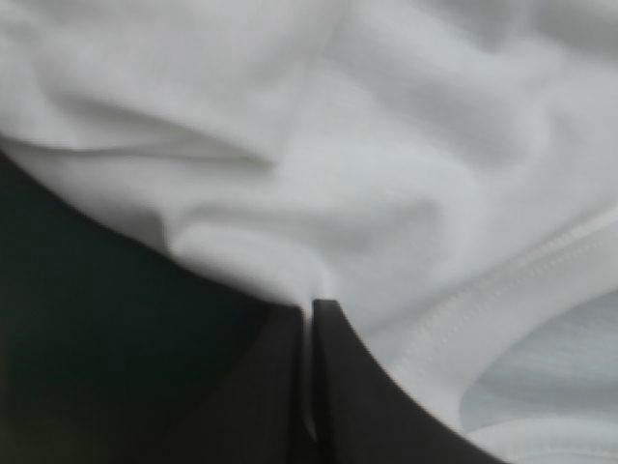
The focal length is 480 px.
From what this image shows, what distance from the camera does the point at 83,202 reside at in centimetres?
11.1

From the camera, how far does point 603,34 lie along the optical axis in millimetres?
138

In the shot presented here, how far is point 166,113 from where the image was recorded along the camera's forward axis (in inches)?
4.33

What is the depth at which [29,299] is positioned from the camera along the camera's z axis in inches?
4.34

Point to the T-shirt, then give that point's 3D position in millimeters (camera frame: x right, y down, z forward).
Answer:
[386,146], at (22, -17, 129)

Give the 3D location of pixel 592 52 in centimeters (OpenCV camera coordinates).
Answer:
(8.3, -4.5, 13.9)

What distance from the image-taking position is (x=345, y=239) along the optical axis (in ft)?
0.407

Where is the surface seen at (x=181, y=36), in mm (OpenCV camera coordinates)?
(-29, -40, 112)

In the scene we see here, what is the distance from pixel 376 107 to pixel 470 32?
34 millimetres

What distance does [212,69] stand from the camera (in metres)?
0.114

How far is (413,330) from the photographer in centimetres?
13.2

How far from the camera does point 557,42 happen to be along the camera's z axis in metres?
0.138

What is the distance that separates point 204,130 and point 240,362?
5.5 centimetres

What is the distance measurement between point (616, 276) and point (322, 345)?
0.101 metres

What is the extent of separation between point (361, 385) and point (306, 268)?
0.046m
